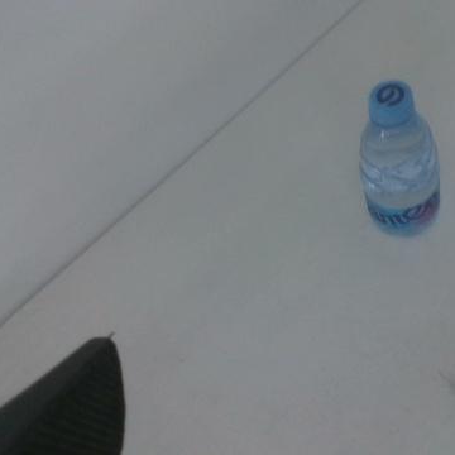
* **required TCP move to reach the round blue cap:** Right 77mm, up 1mm, forward 303mm
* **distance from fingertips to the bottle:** 323mm
